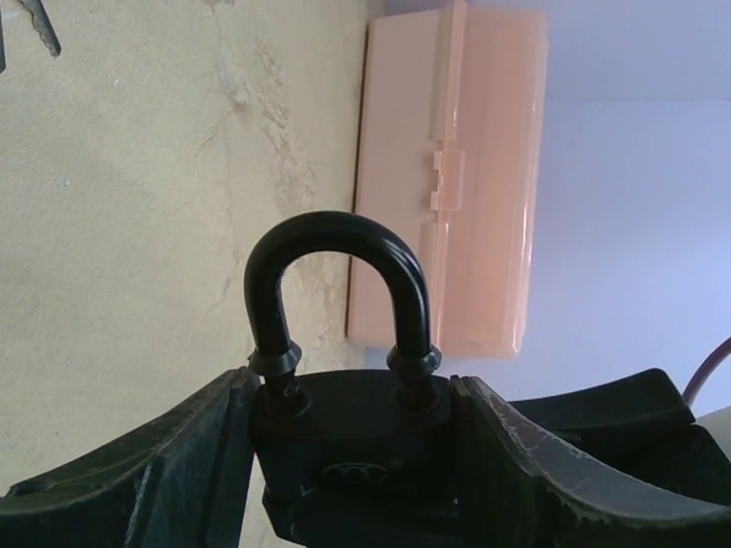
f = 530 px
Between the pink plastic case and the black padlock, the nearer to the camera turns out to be the black padlock.
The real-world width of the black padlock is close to 5 cm.
